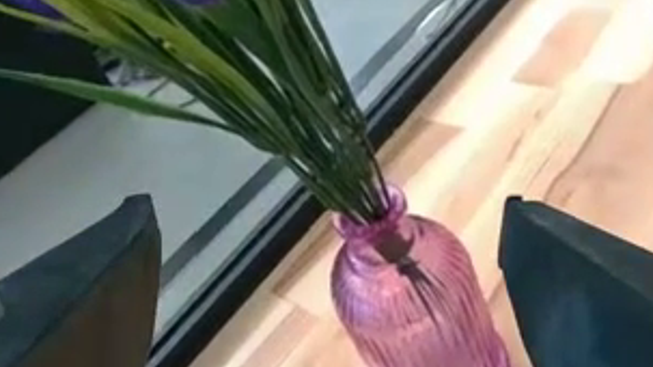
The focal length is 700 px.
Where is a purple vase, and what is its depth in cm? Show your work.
Location: (410, 303)
Edge pixels: (361, 352), (479, 295)
Size in the image = sqrt((479 - 361)^2 + (352 - 295)^2) = 131 px
Real size: about 5.5 cm
Depth = focal length * real size / size in the image = 700 * 5.5 / 131 = 29.4 cm
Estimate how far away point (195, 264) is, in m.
1.804
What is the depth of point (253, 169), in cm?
202.4
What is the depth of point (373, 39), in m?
2.345
